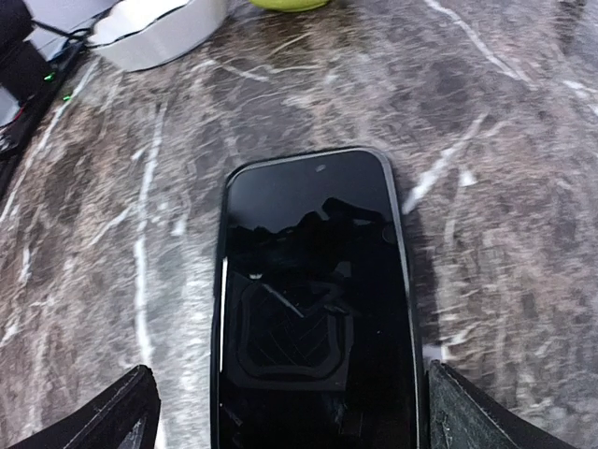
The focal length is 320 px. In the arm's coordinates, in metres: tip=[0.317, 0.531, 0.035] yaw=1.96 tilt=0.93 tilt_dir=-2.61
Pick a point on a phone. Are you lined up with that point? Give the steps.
Phone: at (316, 350)
Where the gripper would land if lowered vertically: (298, 386)
Error right in the picture ≈ 0.007 m
Error up in the picture ≈ 0.013 m
Picture right, in the arm's axes = (cos(yaw), sin(yaw)) = (cos(1.96), sin(1.96)) = (-0.379, 0.925)
Picture up, in the arm's axes = (-sin(yaw), cos(yaw)) = (-0.925, -0.379)
Move = error right * picture right + error up * picture up = 0.007 * (-0.379, 0.925) + 0.013 * (-0.925, -0.379) = (-0.015, 0.002) m
Goal = tip + move = (0.317, 0.531) + (-0.015, 0.002) = (0.302, 0.533) m
Distance to move = sqrt((-0.015)^2 + 0.002^2) = 0.015 m
Lined up (within 0.02 m)? 0.015 < 0.02, so yes
